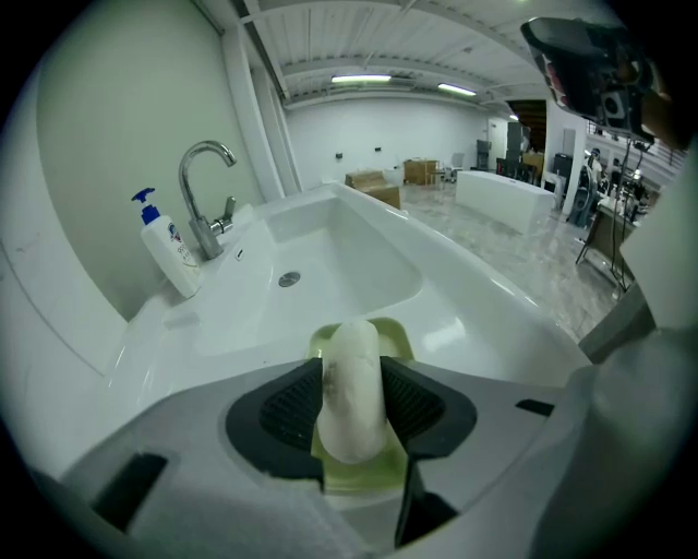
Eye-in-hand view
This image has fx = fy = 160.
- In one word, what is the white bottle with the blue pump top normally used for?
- Dispensing
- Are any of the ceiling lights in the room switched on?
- Yes, they are lit.
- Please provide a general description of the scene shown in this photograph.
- A gripper with black-padded jaws holds a pale, rounded bar over a light green dish at the edge of a white washbasin. A curved chrome faucet and a white pump bottle with a blue top stand along the left side of the basin. Beyond it lies a large room with white walls, a glossy floor, ceiling lights and various furniture and equipment.
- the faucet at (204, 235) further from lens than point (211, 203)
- no
